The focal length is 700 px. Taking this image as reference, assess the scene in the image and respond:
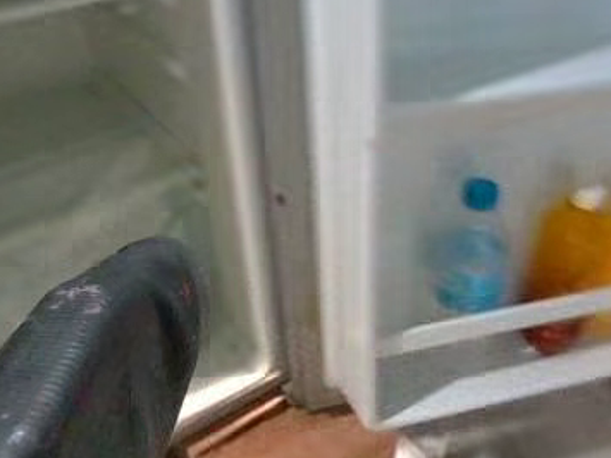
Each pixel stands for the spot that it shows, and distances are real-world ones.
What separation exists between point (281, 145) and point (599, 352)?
1.290ft

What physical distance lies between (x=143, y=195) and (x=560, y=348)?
430mm

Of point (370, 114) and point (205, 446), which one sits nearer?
point (370, 114)

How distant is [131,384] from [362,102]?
1.237ft

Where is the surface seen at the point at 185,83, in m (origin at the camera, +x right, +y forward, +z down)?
(-0.101, 0.609, -0.123)

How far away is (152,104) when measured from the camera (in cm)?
70.8

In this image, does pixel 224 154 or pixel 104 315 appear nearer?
pixel 104 315

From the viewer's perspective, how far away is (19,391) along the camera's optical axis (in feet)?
0.210

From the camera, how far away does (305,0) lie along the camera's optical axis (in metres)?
0.459

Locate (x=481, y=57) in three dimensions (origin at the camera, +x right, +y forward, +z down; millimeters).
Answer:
(122, 483, -120)

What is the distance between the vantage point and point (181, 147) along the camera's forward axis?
2.222 ft

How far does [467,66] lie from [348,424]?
43.1 cm

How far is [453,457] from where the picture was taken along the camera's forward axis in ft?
3.027

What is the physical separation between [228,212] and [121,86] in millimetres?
226

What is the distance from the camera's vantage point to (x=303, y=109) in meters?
0.511

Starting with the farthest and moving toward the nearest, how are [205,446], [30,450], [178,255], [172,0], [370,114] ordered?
1. [205,446]
2. [172,0]
3. [370,114]
4. [178,255]
5. [30,450]

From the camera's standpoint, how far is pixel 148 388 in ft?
0.271

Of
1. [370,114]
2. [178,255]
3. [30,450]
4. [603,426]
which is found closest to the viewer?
[30,450]

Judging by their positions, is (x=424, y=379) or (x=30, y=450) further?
(x=424, y=379)

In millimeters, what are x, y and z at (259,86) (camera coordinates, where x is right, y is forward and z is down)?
(-34, 525, -105)

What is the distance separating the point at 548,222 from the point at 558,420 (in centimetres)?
45.5

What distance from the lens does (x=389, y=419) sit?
2.125 ft

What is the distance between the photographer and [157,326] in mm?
85
